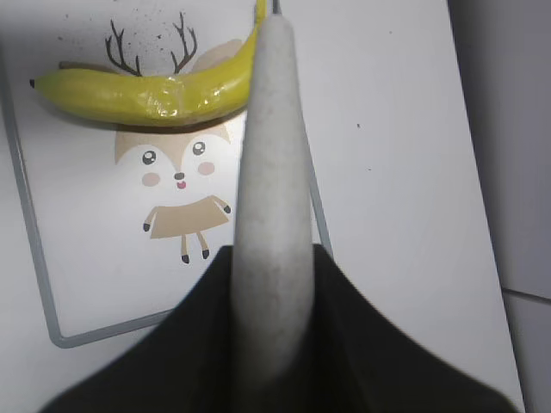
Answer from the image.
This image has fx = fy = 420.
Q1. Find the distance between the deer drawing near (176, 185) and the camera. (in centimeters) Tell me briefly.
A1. Depth: 33.7 centimeters.

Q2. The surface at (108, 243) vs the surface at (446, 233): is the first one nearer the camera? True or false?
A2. True.

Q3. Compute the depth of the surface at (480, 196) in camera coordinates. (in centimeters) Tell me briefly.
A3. 38.7 centimeters from the camera.

